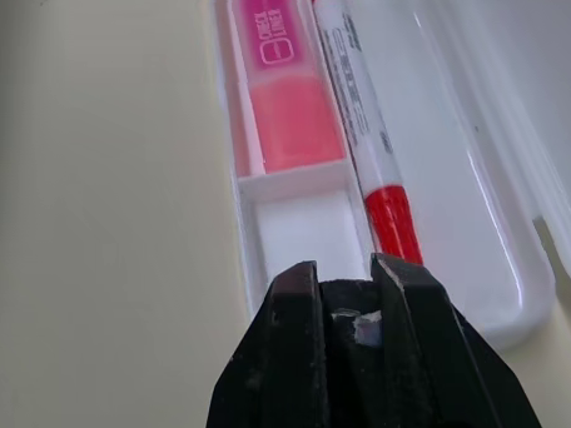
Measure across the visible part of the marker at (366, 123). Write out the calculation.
Physical size ≈ 1.3 cm
Endpoints: (344, 129), (382, 119)
Size in the image = sqrt((382 - 344)^2 + (129 - 119)^2) = 39 px
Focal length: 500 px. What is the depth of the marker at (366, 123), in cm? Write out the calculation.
Depth = focal length * physical size / size in the image = 500 * 1.3 / 39 = 16.7 cm
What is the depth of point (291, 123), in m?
0.167
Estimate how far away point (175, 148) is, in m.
0.182
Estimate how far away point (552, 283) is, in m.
0.152
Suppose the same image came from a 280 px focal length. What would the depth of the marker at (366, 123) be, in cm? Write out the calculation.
Depth = focal length * physical size / size in the image = 280 * 1.3 / 39 = 9.3 cm
